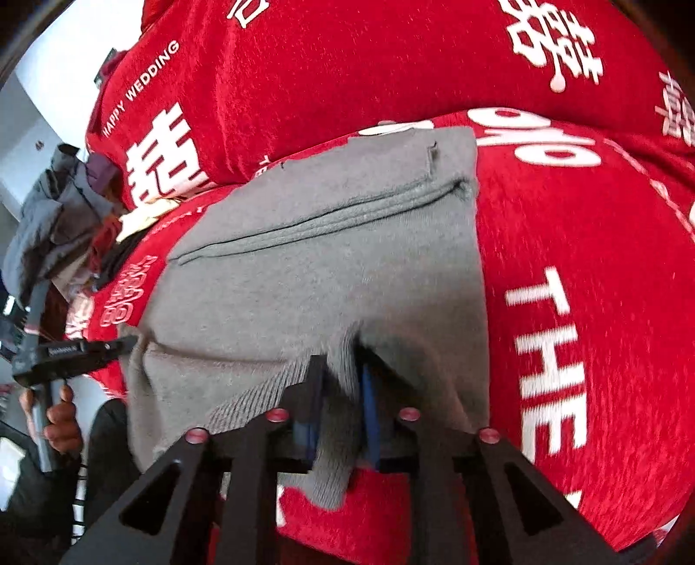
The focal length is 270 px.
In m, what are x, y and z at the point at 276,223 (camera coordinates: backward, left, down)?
(-0.246, 0.062, -0.070)

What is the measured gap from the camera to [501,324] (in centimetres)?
12.7

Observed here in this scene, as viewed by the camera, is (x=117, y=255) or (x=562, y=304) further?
(x=117, y=255)

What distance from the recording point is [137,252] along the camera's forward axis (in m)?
0.528

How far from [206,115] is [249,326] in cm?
52.9

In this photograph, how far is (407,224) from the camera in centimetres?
19.0

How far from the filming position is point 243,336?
202mm

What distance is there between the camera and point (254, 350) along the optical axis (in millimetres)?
189

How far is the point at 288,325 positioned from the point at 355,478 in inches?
4.46

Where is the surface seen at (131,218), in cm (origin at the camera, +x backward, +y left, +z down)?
(-60.6, 64.3, -23.7)

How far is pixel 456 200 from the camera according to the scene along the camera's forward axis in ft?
0.588

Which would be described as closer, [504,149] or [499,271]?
[499,271]

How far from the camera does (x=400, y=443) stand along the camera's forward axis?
6.8 cm

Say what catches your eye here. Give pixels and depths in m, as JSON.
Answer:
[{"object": "grey garment", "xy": [330, 278], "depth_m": 0.196}]

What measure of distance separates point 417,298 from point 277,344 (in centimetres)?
10.0

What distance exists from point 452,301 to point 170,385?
0.720 feet

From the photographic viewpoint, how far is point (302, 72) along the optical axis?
0.310m

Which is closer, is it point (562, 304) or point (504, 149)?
point (562, 304)
